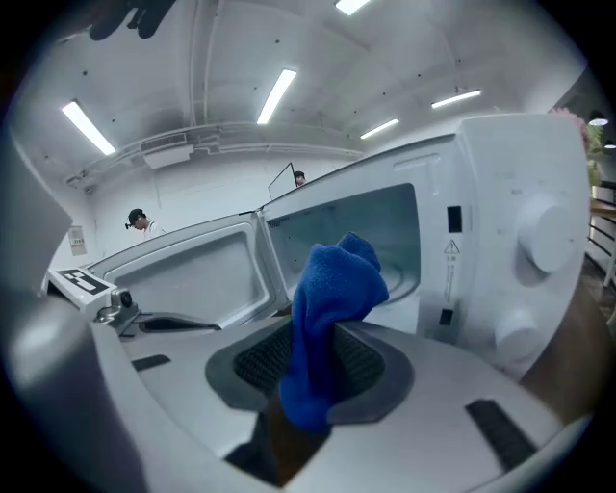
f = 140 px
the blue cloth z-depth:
9.4 cm
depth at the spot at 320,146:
375.2 cm
